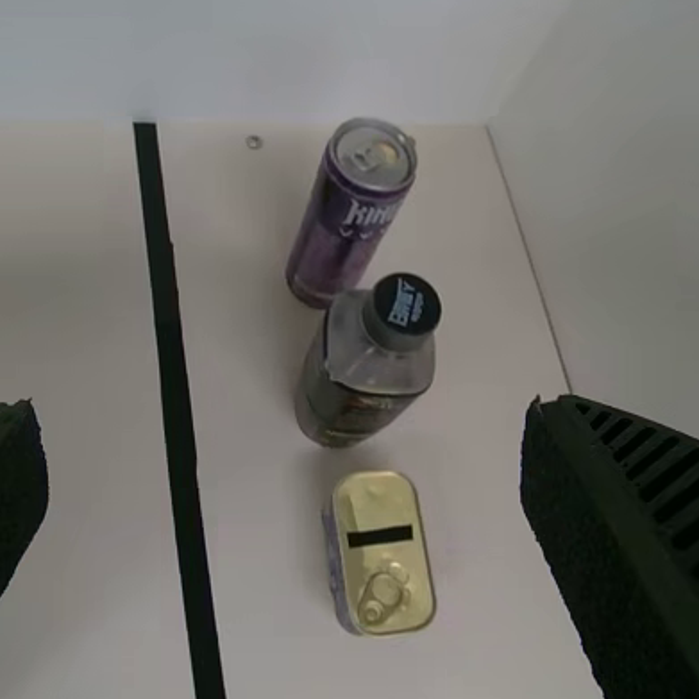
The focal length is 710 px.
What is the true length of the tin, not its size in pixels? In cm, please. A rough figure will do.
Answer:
I'd guess 10 centimetres.
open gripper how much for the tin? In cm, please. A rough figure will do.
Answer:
My estimate is 6 centimetres.
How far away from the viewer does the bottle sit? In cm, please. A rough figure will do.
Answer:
I'd estimate 39 centimetres.
